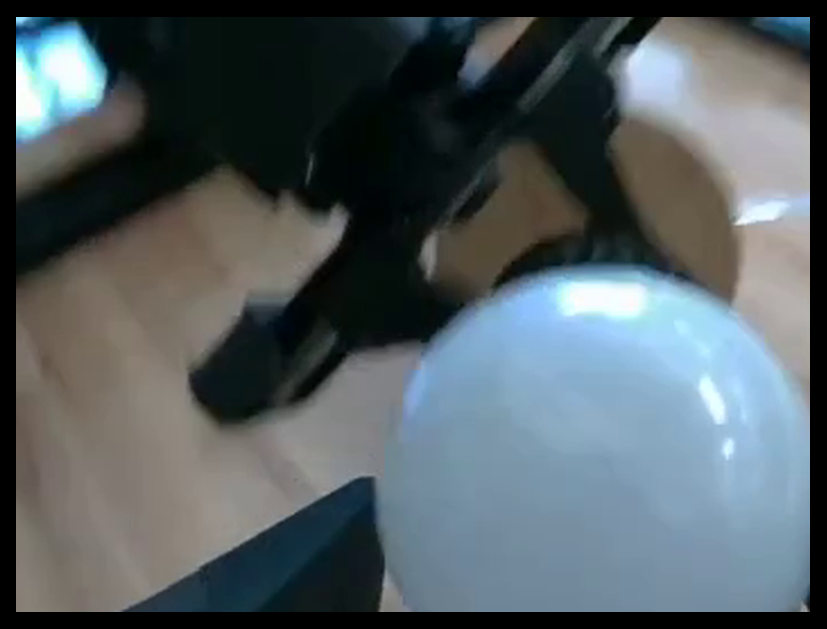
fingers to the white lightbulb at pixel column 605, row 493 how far 25 millimetres
